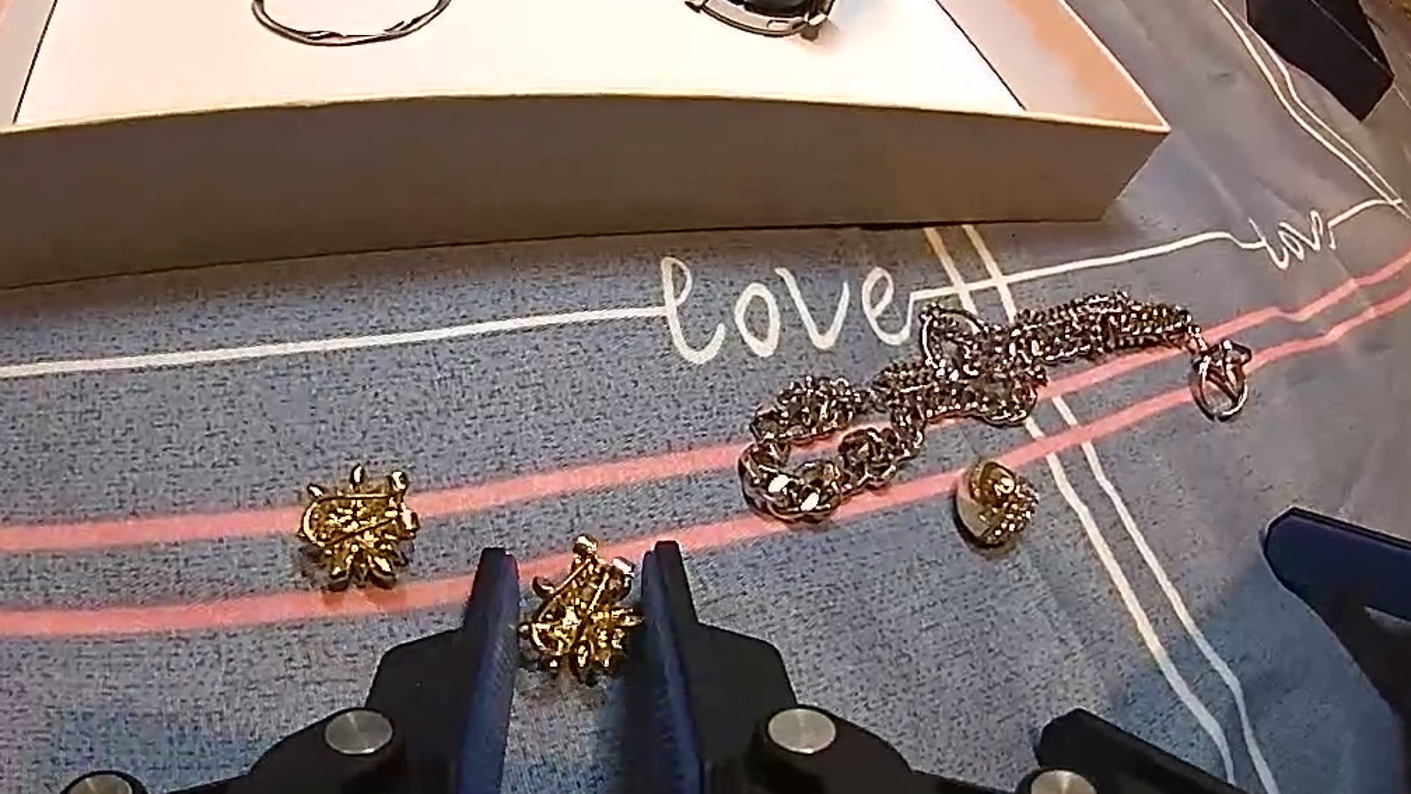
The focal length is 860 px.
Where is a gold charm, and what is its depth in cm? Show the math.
Position in the image: (361, 530)
Edge pixels: (298, 529), (418, 522)
Apparent size = sqrt((418 - 298)^2 + (529 - 522)^2) = 120 px
Real size: about 1.8 cm
Depth = focal length * real size / apparent size = 860 * 1.8 / 120 = 12.9 cm
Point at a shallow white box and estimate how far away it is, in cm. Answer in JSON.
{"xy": [74, 42], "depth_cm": 17.7}
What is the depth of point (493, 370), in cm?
14.6
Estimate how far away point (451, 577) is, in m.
0.124
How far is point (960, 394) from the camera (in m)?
0.170
